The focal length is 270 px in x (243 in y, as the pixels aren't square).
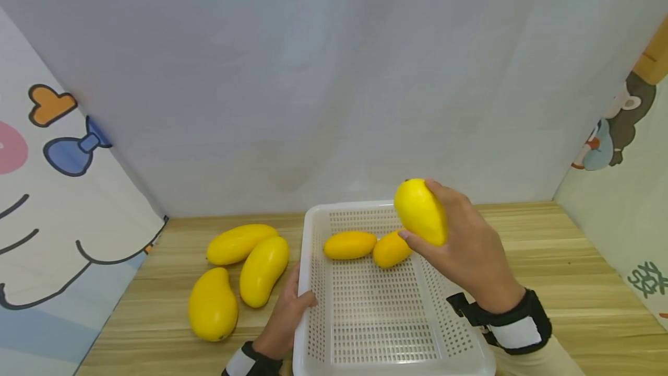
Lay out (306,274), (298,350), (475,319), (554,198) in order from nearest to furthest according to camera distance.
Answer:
(475,319) → (298,350) → (306,274) → (554,198)

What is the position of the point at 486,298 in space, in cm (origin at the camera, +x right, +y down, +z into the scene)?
(16.7, 13.6, 30.0)

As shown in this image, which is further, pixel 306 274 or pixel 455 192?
pixel 306 274

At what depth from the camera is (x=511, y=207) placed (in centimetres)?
68.0

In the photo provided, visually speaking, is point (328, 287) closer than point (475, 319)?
No

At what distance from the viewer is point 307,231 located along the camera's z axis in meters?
0.524

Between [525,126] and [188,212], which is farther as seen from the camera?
[188,212]

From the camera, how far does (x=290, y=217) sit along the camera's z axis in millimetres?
697

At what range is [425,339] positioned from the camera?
46.1cm

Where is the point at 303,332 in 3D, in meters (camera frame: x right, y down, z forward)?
(-0.052, 0.233, 0.389)

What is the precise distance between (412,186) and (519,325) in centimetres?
20.7

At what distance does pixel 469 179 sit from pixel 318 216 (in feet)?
1.264

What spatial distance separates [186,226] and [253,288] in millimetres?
314

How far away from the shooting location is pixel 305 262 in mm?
475

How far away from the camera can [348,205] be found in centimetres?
57.6

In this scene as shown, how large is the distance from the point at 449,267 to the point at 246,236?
16.97 inches

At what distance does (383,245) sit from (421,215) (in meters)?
0.242

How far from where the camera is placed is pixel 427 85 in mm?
502

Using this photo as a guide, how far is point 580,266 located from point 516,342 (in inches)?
15.26

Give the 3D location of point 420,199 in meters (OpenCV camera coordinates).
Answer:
(0.107, 0.016, 0.351)

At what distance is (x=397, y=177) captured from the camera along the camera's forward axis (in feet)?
2.134

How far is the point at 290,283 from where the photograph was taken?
44.4 cm

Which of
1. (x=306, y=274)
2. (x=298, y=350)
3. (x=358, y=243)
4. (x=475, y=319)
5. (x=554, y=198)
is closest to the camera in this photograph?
(x=475, y=319)
